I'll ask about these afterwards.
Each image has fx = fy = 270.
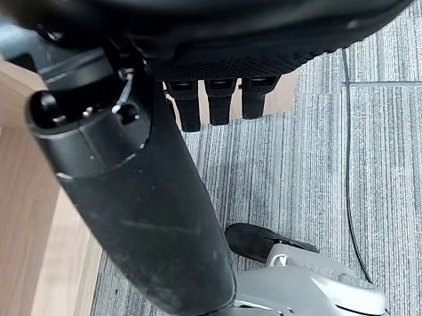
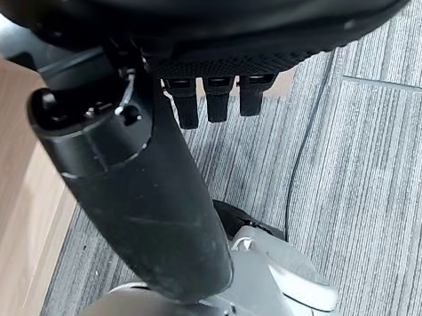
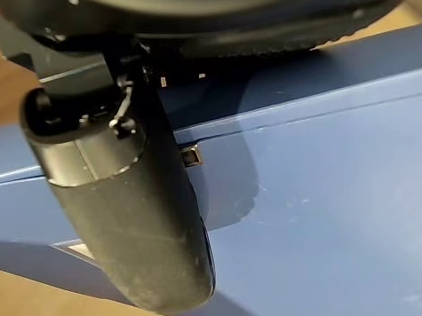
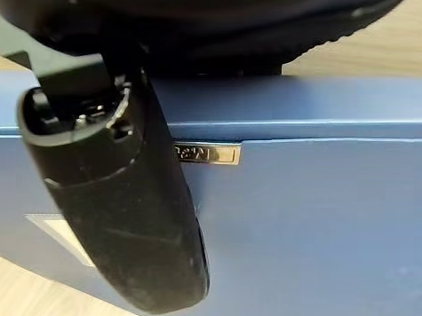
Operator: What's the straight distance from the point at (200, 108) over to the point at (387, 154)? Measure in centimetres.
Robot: 5 centimeters
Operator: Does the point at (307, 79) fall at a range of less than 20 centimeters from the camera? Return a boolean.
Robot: True
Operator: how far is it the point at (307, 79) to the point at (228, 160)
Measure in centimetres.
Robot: 3 centimeters
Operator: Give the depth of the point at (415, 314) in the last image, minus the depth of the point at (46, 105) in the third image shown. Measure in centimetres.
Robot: 9 centimeters
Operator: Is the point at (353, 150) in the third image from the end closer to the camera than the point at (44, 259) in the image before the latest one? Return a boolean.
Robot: False
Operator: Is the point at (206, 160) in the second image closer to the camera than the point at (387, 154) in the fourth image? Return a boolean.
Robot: False
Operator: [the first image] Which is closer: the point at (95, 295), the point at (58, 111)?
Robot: The point at (58, 111)
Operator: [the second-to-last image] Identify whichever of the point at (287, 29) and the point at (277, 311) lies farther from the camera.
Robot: The point at (277, 311)
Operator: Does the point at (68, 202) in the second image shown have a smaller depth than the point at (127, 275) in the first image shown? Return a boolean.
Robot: False
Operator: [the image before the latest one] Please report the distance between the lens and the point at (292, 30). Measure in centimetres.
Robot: 6 centimeters
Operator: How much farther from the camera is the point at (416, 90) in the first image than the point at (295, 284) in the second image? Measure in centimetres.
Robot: 34 centimeters
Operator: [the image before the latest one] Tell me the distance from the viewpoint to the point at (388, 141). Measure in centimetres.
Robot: 10 centimeters
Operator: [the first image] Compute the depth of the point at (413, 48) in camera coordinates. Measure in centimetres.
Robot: 63 centimeters
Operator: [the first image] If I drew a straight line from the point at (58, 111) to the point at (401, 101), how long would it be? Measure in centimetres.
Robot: 71 centimeters
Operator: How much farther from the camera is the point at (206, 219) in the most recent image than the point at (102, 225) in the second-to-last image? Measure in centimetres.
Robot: 3 centimeters
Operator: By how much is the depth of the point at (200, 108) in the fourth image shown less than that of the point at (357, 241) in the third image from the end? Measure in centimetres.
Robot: 49 centimeters
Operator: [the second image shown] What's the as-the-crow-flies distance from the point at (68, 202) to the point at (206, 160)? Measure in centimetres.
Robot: 33 centimeters
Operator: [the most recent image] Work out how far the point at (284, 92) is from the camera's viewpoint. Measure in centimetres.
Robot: 7 centimeters
